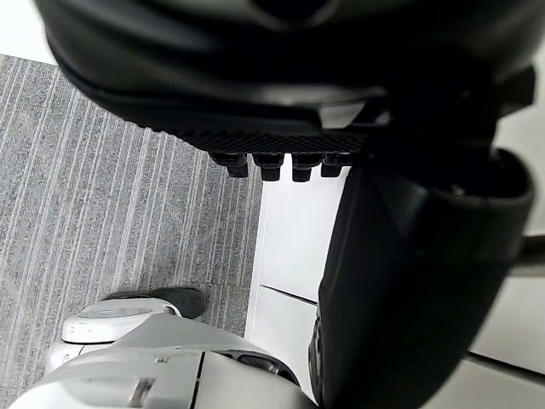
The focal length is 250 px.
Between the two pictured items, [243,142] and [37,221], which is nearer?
[243,142]

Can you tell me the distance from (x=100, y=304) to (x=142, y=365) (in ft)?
1.759

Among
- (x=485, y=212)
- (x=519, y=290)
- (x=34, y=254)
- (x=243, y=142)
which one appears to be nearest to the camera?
(x=485, y=212)

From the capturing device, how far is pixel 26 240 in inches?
19.56

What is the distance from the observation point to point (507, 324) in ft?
0.402

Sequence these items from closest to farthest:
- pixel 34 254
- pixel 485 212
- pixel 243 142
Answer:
1. pixel 485 212
2. pixel 243 142
3. pixel 34 254

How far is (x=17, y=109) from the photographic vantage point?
0.523 m

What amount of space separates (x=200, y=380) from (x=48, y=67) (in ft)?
2.548

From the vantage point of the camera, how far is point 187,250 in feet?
1.862

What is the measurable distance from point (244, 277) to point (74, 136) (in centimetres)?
47.5

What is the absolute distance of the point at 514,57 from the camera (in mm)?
41

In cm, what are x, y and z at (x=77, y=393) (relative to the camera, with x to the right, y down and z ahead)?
(-5.7, 4.9, 7.0)

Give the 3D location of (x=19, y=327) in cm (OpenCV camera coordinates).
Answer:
(-50.6, 21.1, 47.9)

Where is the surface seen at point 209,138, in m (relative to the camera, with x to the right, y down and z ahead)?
(-0.020, -0.021, 0.069)

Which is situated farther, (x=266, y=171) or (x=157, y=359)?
(x=266, y=171)

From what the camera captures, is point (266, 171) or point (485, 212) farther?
point (266, 171)

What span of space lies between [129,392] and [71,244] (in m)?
0.587

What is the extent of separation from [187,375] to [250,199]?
0.549 metres

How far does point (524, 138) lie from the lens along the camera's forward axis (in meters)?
0.136

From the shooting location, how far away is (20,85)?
1.737 feet

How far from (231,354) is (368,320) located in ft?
0.219

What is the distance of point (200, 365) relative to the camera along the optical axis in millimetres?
81

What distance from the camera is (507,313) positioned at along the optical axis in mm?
123
